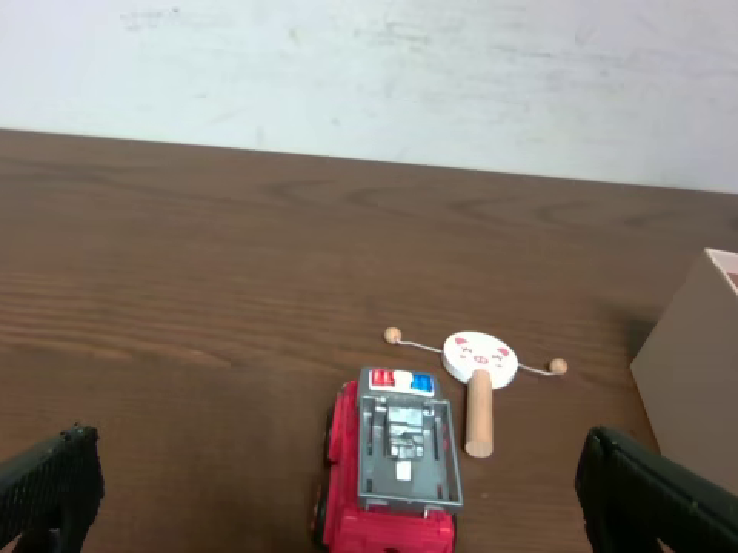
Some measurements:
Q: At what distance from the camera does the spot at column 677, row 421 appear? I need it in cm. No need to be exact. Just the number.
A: 30
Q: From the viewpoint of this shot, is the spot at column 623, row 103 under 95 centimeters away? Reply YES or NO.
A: YES
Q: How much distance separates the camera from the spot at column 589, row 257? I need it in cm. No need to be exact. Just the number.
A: 49
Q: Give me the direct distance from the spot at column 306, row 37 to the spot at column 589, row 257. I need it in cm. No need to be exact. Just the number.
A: 37
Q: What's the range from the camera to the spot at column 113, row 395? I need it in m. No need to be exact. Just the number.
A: 0.29
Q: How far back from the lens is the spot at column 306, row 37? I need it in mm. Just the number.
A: 526
